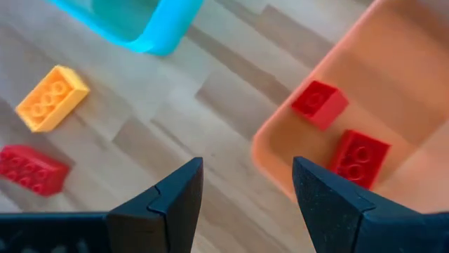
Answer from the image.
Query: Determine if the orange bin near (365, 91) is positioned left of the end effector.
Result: No
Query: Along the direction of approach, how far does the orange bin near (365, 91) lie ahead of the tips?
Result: 4.3 inches
